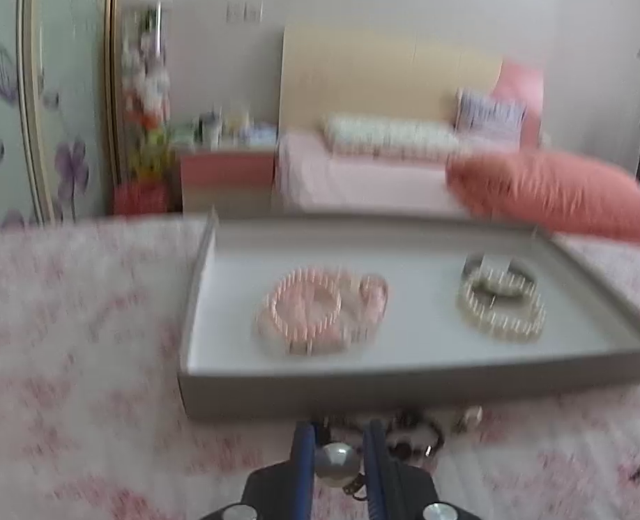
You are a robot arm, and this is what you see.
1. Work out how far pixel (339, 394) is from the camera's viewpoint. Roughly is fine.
Approximately 0.2 meters.
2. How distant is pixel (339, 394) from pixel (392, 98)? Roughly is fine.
roughly 2.2 meters
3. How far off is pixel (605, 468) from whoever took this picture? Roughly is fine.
Close to 0.2 meters.
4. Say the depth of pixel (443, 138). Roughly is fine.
Around 2.0 meters.
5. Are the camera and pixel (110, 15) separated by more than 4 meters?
No
